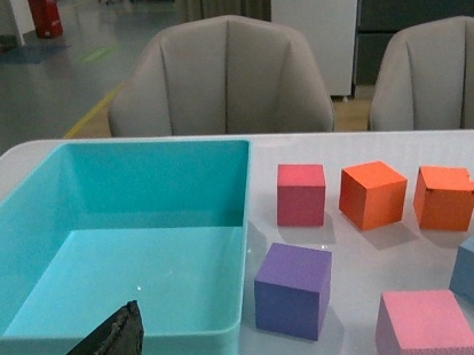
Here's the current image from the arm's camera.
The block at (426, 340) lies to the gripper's right.
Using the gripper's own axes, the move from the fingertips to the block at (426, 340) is 10.3 cm to the right, 18.6 cm down and 16.1 cm forward.
